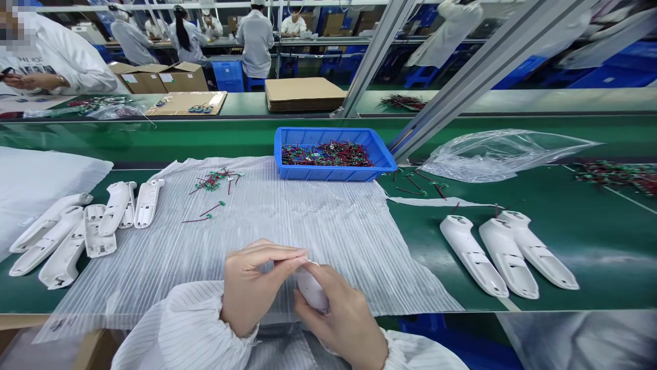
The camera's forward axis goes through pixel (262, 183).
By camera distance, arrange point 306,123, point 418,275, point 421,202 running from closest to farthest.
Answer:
1. point 418,275
2. point 421,202
3. point 306,123

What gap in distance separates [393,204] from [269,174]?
0.277 meters

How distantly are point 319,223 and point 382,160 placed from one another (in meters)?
0.232

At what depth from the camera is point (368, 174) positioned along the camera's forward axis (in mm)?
348

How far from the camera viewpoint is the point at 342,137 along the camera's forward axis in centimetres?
42.8

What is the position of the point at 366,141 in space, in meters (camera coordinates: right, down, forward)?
(0.265, -0.141, 0.413)

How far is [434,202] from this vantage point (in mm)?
338

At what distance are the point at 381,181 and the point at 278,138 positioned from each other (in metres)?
0.278

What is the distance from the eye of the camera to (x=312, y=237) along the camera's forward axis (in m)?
0.291

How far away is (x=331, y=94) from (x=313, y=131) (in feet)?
1.183

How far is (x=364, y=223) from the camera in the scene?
0.307 metres

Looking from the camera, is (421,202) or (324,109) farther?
(324,109)

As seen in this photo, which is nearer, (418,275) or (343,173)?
(418,275)

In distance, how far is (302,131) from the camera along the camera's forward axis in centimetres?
42.1

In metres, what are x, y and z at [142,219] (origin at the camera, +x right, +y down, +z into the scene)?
(-0.233, 0.093, 0.314)

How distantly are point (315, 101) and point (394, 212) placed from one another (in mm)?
587

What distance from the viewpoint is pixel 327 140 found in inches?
17.13

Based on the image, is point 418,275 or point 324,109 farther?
point 324,109

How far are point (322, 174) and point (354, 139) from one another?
185 millimetres

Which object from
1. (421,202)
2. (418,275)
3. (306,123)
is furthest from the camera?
(306,123)

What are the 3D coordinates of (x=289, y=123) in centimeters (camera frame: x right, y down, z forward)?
(10.7, -31.8, 65.3)

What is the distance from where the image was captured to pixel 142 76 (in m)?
1.353

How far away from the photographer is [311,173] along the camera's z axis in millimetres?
359
